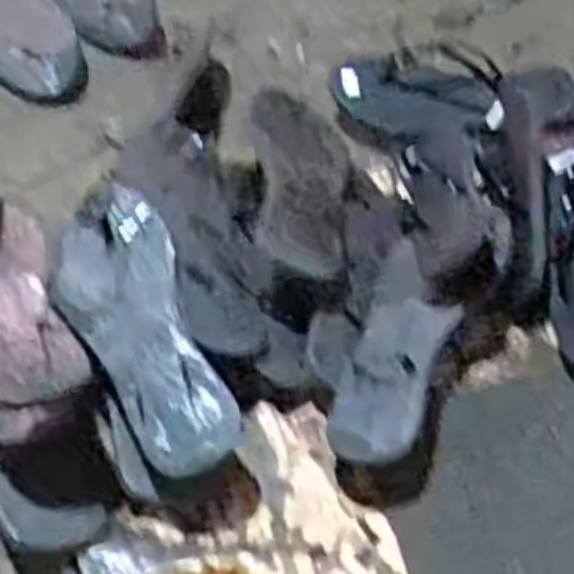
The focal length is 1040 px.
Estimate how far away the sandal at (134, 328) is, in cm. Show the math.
Endpoints: (78, 210), (224, 457)
Real size ≈ 20.0 cm
Size in pixels = √((224 - 78)² + (457 - 210)²) = 287 px
Depth = focal length × real size / size in pixels = 1040 × 20.0 / 287 = 72.5 cm
